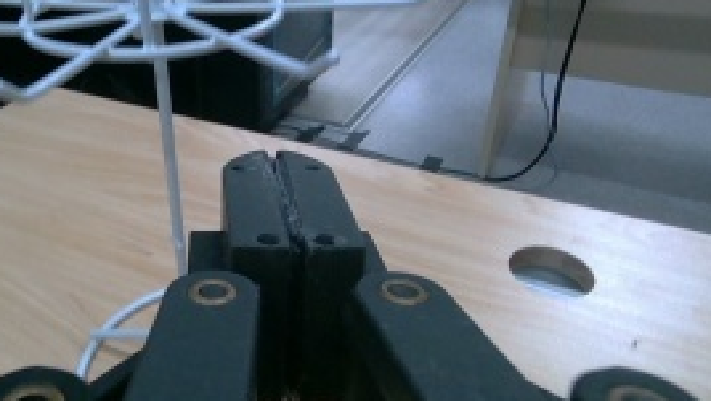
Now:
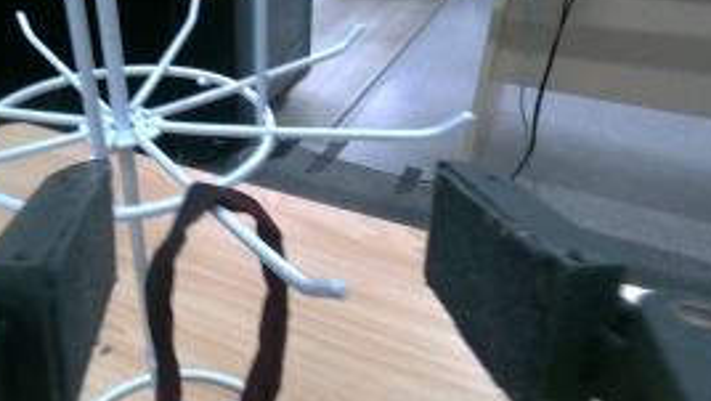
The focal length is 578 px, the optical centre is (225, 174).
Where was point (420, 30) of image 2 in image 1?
[442, 25]
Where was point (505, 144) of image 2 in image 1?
[526, 133]
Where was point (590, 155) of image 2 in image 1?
[613, 144]
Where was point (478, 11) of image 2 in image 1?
[501, 6]
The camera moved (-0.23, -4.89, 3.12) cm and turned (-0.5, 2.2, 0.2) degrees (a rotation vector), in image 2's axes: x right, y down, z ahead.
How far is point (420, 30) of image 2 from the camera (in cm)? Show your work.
Same point in image 1: (442, 25)
Lens distortion: small
Corrected for the turn = (442, 25) rotated by (0.5, -2.2, -0.2) degrees = (417, 21)
Parallax in y = 21 - 30 = -9 px, too small to triangulate
Estimated depth: about 265.7 cm
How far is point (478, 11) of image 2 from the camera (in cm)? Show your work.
Same point in image 1: (501, 6)
Lens distortion: small
Corrected for the turn = (501, 6) rotated by (0.5, -2.2, -0.2) degrees = (474, 3)
Parallax in y = 3 - 11 = -8 px, too small to triangulate
Estimated depth: about 282.0 cm
